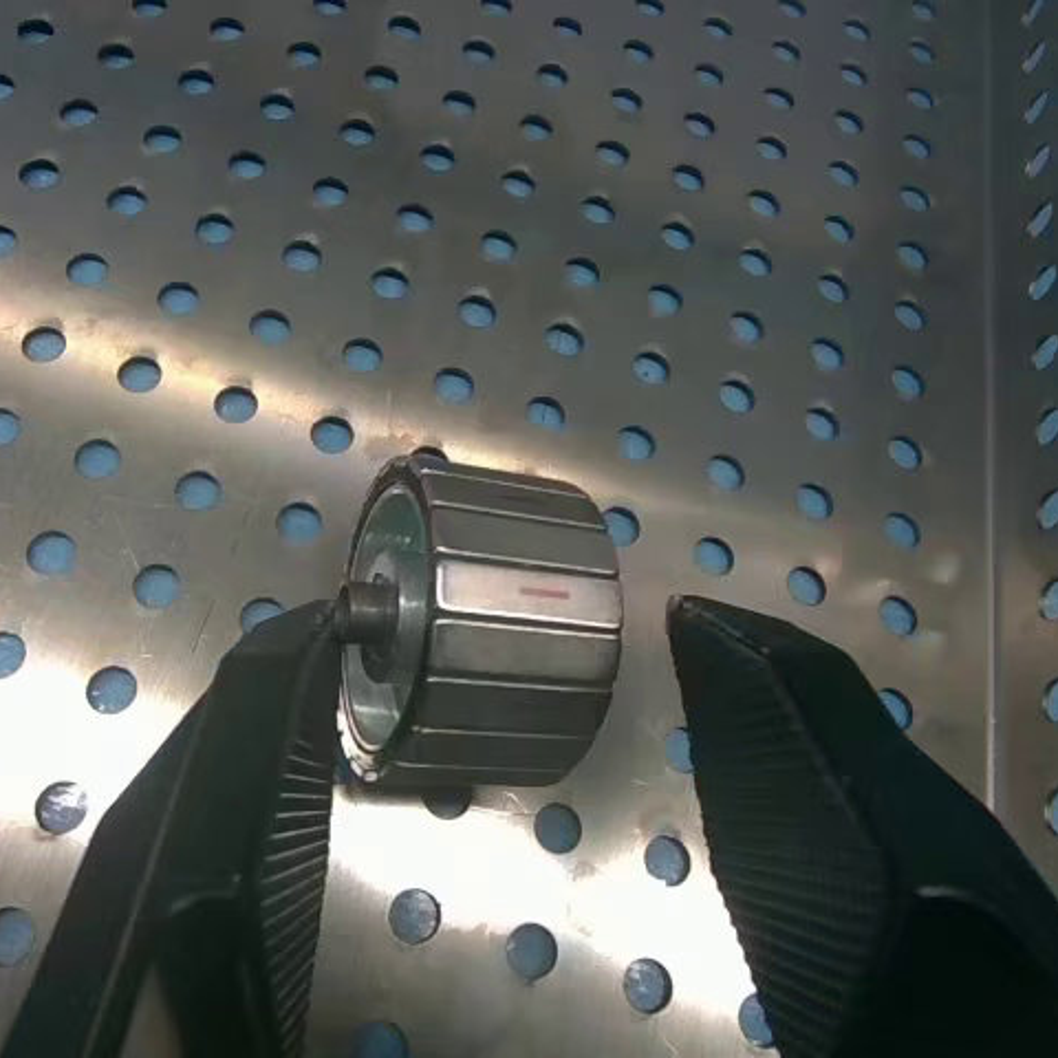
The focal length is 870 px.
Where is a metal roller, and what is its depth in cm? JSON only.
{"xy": [479, 611], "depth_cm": 10.6}
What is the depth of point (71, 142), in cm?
17.4
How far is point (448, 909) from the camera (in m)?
0.13
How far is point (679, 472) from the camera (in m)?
0.17
